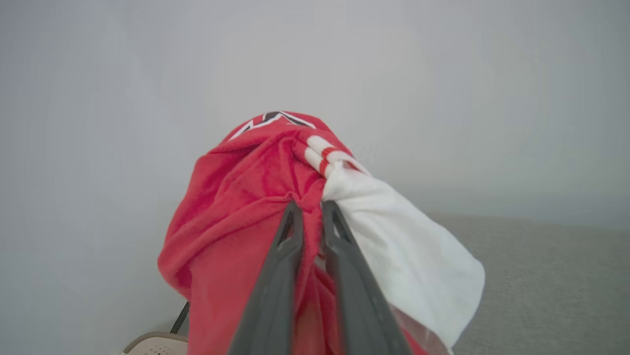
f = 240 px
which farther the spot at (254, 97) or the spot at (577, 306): the spot at (254, 97)
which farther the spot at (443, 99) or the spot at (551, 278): the spot at (443, 99)
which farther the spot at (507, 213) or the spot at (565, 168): the spot at (507, 213)
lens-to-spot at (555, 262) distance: 31.8 centimetres
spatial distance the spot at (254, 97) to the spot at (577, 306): 56.9 centimetres
